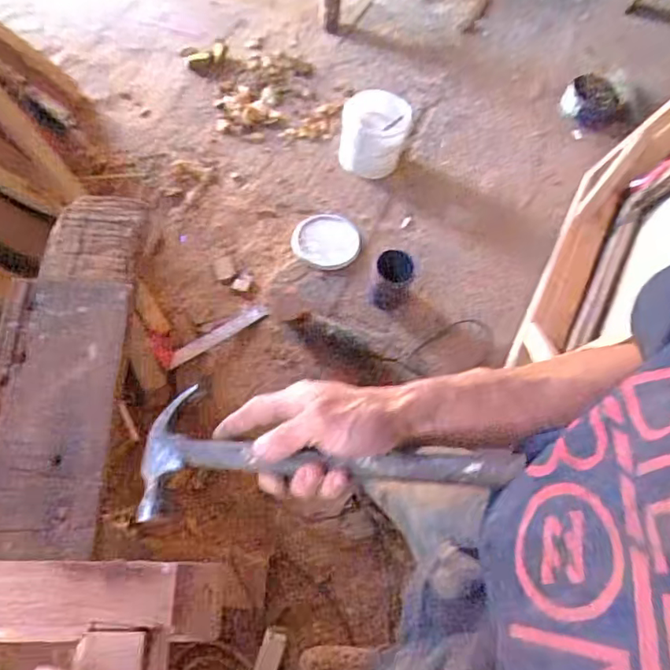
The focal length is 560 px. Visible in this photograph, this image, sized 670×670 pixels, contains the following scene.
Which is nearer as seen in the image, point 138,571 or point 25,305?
point 138,571

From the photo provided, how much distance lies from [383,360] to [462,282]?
31.0cm

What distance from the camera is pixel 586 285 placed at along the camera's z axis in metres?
1.47

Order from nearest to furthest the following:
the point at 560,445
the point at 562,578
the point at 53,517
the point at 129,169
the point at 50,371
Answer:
1. the point at 562,578
2. the point at 560,445
3. the point at 53,517
4. the point at 50,371
5. the point at 129,169

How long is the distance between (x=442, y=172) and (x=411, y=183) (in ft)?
0.37

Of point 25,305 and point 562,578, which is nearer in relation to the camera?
point 562,578

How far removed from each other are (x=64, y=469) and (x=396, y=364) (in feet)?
3.13

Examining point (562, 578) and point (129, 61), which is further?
point (129, 61)

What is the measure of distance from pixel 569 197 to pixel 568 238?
0.615 feet

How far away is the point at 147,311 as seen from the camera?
1365 millimetres

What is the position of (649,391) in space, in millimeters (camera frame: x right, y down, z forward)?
(158, 28, 291)

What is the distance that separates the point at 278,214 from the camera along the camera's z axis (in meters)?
1.53

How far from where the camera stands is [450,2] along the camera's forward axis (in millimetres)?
2120

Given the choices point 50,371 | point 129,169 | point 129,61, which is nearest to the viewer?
point 50,371

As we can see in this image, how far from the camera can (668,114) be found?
1431 millimetres

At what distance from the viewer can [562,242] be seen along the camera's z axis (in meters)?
1.55

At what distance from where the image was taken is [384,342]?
1.41 meters

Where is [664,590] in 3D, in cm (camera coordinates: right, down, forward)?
(14.0, 10.8, 25.0)

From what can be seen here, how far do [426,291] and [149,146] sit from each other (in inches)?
35.61

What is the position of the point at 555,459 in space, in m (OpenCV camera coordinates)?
(0.126, 0.070, 0.330)

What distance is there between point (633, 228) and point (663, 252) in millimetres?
94

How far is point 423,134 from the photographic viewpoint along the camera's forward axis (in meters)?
1.76

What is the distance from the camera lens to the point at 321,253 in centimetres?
149.1
